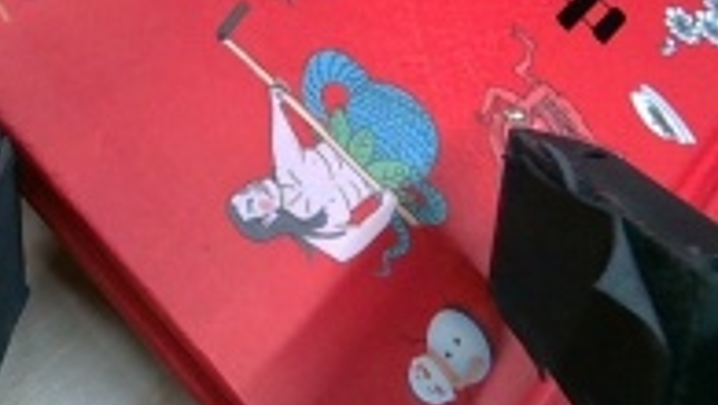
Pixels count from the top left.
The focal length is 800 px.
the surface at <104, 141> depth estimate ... 3.5 inches.
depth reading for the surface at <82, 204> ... 3.4 inches.
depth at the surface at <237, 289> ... 3.6 inches.
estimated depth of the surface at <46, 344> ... 4.2 inches.
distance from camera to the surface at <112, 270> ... 3.5 inches.
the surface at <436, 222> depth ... 4.2 inches.
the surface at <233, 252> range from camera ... 3.7 inches.
